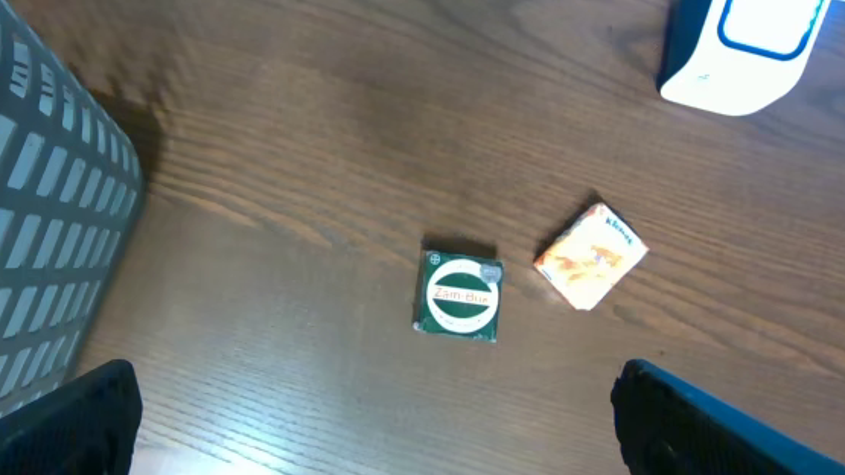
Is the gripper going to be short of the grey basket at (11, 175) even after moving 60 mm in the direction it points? yes
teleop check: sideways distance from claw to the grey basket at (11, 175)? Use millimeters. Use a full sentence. The side-to-side move that centers the gripper on the grey basket at (11, 175) is 151 mm left.
